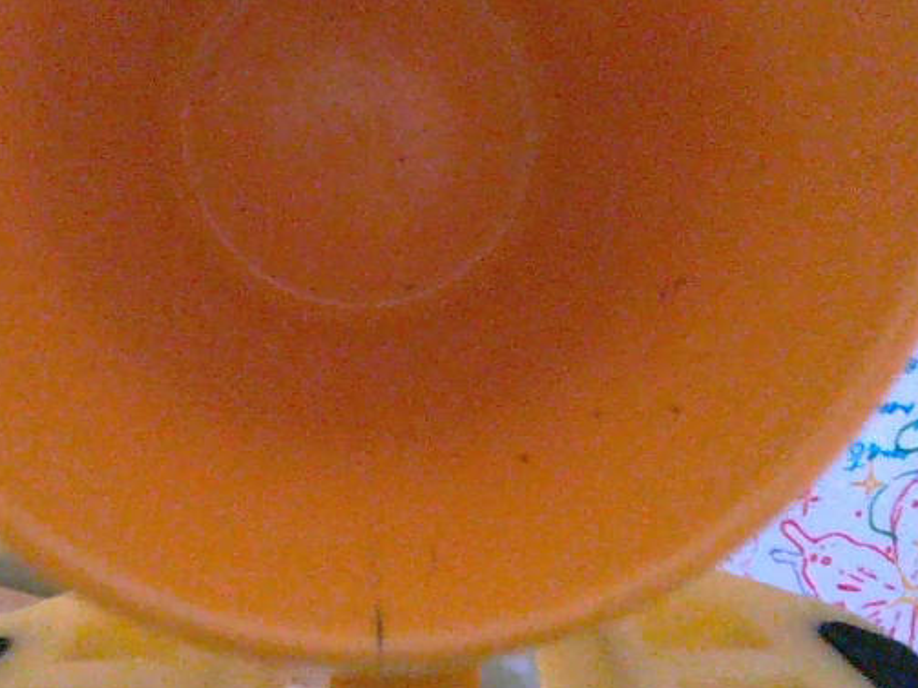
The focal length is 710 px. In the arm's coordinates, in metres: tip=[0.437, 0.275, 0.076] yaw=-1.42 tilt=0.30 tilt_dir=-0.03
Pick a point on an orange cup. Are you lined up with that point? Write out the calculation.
Orange cup: pixel (376, 247)
Spot straight below the gripper: (412, 555)
Offset right in the picture ≈ -0.003 m
Offset up in the picture ≈ 0.036 m
Picture right, in the arm's axes = (cos(yaw), sin(yaw)) = (cos(-1.42), sin(-1.42)) = (0.150, -0.989)
Picture up, in the arm's axes = (-sin(yaw), cos(yaw)) = (0.989, 0.150)
Move = offset right * picture right + offset up * picture up = -0.003 * (0.150, -0.989) + 0.036 * (0.989, 0.150) = (0.035, 0.008) m
Target = tip + move = (0.437, 0.275) + (0.035, 0.008) = (0.472, 0.283) m
Length of the move = sqrt(0.035^2 + 0.008^2) = 0.036 m
Lined up (within 0.02 m)? 0.036 >= 0.02, so no
